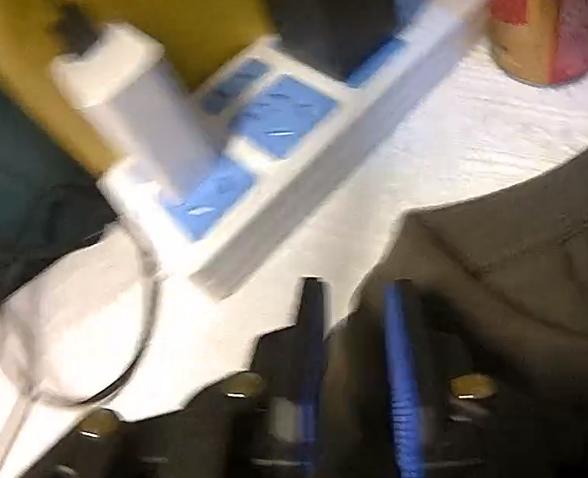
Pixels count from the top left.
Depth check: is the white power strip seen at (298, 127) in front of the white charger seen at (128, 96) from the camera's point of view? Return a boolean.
false
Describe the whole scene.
A slightly blurry view looks down on a pale surface with a white and blue power strip that has a white plug-in block and a black one on it. A dark brownish piece of cloth lies on the right, a reddish can-like object sits in the top right corner, and a thin dark cable curves on the left. The open black and blue fingers of a gripper reach in from the bottom.
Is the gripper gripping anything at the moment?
No, its fingers are open with nothing gripped between them, though dark cloth lies behind them.
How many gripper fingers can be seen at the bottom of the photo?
Two gripper fingers can be seen.
